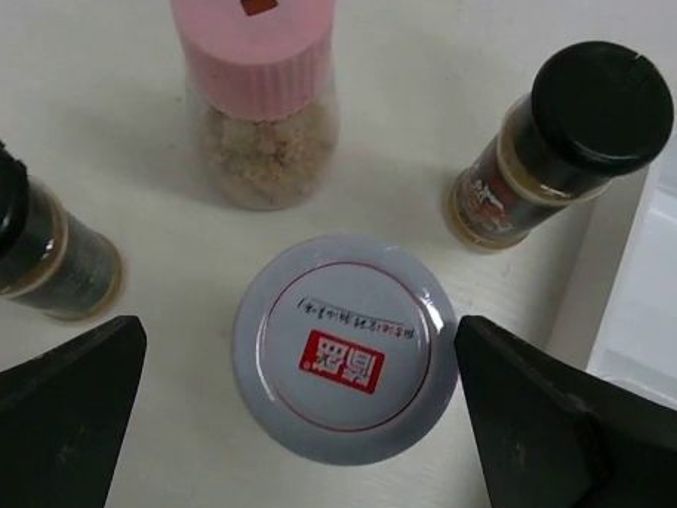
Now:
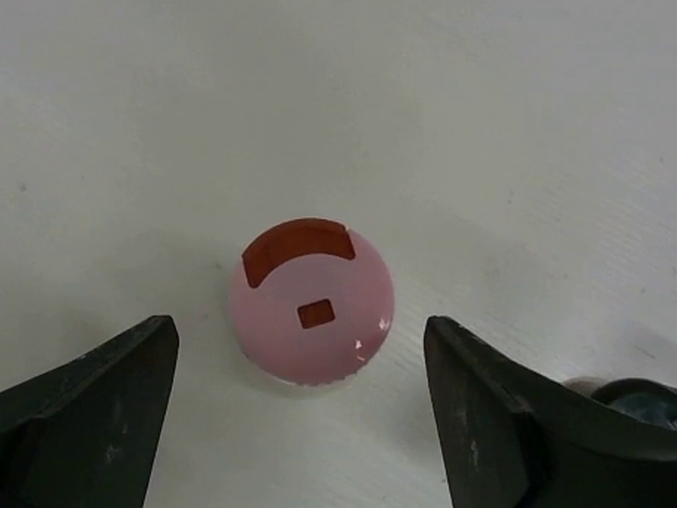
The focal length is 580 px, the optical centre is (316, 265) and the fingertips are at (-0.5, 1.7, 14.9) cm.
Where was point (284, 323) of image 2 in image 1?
[228, 15]
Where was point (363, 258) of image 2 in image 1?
out of view
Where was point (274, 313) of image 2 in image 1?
[218, 7]
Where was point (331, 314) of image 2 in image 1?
[273, 2]
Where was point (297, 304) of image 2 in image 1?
out of view
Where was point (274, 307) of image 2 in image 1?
[217, 2]
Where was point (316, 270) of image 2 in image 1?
out of view
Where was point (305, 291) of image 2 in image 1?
out of view
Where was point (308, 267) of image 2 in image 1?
out of view
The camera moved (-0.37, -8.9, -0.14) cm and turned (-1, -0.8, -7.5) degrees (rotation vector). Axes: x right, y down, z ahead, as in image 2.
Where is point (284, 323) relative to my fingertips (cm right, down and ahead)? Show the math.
Match in image 1: (228, 15)
Lens distortion: small
With the camera's turn undone = (228, 15) rotated by (1, 0.8, 7.5) degrees = (270, -6)
Shift in y = -6 - 323 = -329 px
Pixels from centre = -6 - 265 = -271 px
Depth = (focal length · move down - pixels from centre · move ahead) / shift = (580 · (-8.9) - (-271) · (-0.14)) / (-329) = (-5162 - 37.94) / (-329) = -5199.94 / (-329) = 15.8 cm
Right of the camera = (x - centre x) · depth / focal length = (284 - 316) · 15.8 / 580 = -0.9 cm
Down from the camera = (y - centre y) · depth / focal length = (323 - 265) · 15.8 / 580 = 1.6 cm
From the fingertips = (right, down, depth) - fingertips = (-0.9, 1.6, 15.8) - (-0.5, 1.7, 14.9) = (-0.4, -0.1, 0.9) cm
Between the fingers? maybe
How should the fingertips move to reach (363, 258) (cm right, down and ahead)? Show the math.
Match in image 1: out of view, so can't triangulate
Estimated depth ≈ 16.1 cm
Right of the camera = (x - centre x) · depth / focal length = (363 - 316) · 16.1 / 580 = 1.3 cm
Down from the camera = (y - centre y) · depth / focal length = (258 - 265) · 16.1 / 580 = -0.2 cm
From the fingertips = (right, down, depth) - fingertips = (1.3, -0.2, 16.1) - (-0.5, 1.7, 14.9) = (1.8, -1.9, 1.2) cm
Between the fingers? no
